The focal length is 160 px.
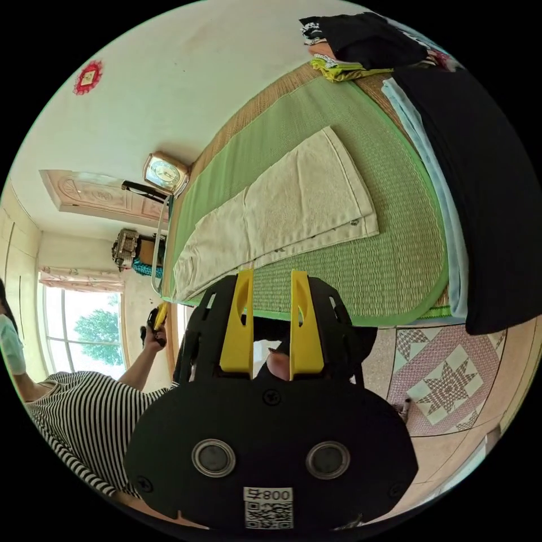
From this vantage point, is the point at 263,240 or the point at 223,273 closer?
the point at 263,240

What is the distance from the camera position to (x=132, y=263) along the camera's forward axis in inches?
59.83

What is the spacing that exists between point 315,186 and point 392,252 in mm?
134

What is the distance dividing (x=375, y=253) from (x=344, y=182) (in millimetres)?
97

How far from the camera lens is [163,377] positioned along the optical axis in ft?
6.949

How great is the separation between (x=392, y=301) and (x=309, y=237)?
0.123 meters

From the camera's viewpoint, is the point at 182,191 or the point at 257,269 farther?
the point at 182,191

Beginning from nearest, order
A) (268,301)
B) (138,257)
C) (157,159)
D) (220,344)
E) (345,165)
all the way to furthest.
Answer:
(220,344)
(345,165)
(268,301)
(157,159)
(138,257)

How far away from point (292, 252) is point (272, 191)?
0.122 meters

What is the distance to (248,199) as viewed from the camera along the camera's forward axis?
300 mm

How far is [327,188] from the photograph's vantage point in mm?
184

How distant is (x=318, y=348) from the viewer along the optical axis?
0.218 feet

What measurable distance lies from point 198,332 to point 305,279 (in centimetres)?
7.1

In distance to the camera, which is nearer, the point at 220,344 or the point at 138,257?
the point at 220,344

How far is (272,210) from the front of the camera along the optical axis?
0.246 m

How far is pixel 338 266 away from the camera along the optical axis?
171 millimetres

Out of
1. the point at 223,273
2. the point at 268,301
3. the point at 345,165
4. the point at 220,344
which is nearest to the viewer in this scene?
the point at 220,344

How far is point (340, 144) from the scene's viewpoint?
16.8cm

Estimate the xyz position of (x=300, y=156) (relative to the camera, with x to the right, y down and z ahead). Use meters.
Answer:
(0.047, -0.199, 0.217)

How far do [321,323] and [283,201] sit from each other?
20.8cm

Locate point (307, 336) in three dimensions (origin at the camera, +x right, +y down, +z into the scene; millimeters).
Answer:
(17, 28, 71)

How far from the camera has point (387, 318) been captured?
129 mm

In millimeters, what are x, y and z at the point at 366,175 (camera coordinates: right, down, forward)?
(115, -124, 152)
